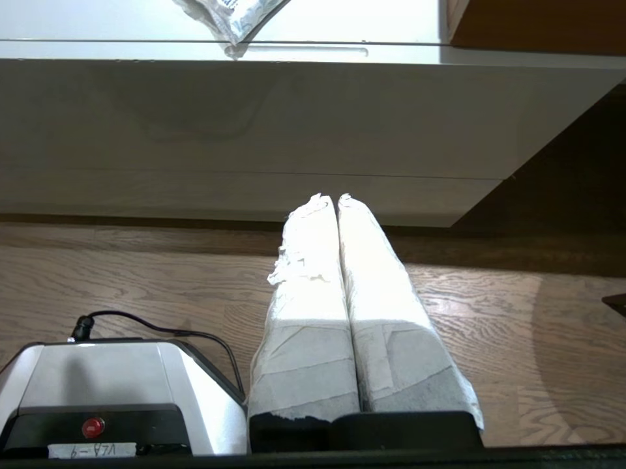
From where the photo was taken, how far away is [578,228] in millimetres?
983

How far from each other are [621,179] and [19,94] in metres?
1.191

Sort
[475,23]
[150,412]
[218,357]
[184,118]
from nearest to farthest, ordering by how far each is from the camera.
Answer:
[475,23] → [184,118] → [150,412] → [218,357]

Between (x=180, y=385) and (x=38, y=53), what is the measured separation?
46.6 cm

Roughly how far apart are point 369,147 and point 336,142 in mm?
42

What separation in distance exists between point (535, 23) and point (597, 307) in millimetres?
852

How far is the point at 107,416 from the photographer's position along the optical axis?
60.8 centimetres

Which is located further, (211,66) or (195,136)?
(195,136)

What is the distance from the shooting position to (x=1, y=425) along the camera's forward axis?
23.68 inches

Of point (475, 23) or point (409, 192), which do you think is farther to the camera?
point (409, 192)

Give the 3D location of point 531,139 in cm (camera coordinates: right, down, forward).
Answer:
(24.4, -10.6, 47.5)

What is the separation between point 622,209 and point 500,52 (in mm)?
866

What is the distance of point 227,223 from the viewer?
0.942 metres

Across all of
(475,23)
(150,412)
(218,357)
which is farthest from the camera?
(218,357)

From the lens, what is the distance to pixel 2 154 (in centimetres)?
56.8

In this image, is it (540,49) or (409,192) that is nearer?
(540,49)

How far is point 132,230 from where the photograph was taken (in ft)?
3.085

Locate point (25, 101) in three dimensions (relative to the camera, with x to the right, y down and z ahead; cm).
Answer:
(-30.2, -13.9, 42.5)

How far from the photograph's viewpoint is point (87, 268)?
0.921 m

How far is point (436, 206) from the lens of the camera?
0.736m

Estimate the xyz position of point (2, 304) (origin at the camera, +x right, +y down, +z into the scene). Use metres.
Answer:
(-0.691, 0.156, 0.902)

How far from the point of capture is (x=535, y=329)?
934 mm
